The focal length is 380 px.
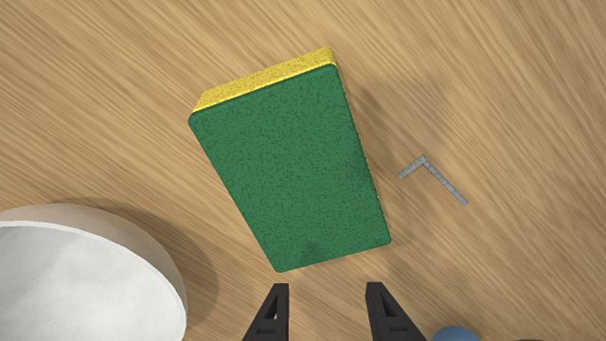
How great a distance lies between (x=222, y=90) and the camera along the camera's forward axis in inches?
6.50

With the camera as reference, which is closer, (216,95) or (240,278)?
(216,95)

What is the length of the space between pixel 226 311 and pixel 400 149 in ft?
0.550

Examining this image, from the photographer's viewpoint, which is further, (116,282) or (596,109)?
(116,282)

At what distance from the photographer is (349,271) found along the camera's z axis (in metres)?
0.245

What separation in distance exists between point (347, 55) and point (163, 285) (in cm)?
17.6

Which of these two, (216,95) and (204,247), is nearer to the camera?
(216,95)

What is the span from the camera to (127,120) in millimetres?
184

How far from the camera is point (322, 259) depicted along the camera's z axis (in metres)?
0.196

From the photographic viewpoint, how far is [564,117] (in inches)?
7.33

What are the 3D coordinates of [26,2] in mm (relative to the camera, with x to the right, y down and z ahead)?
(-113, -69, 154)

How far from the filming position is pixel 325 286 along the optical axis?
25.3 centimetres

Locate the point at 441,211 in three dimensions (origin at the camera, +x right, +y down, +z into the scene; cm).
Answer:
(8.1, 2.4, 21.8)

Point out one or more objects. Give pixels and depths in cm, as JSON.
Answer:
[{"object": "bowl", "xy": [85, 278], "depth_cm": 23.9}, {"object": "hex key", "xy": [436, 174], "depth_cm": 20.0}, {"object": "sponge", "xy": [294, 161], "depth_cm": 16.3}]

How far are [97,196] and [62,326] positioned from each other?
0.097 metres

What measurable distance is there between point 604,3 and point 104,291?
30.9 centimetres

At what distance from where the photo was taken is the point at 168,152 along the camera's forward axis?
0.636 feet

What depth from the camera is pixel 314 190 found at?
0.563 ft
